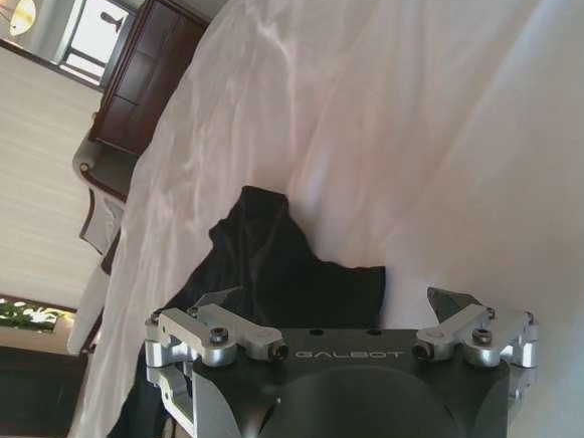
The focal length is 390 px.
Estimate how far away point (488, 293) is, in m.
0.19
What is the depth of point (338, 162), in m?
0.33
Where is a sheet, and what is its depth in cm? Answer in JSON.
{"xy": [440, 112], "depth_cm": 25.0}
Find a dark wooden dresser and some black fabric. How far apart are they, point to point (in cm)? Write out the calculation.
Dark wooden dresser: pixel (166, 33), depth ≈ 255.2 cm
Black fabric: pixel (262, 256), depth ≈ 33.9 cm
Gap across the image ≈ 150.2 cm
Depth gap = 255.2 − 33.9 = 221.3 cm
Total distance = √(gap across the image² + depth gap²) = √(150.2² + 221.3²) = 267.5 cm
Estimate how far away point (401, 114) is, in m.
0.28
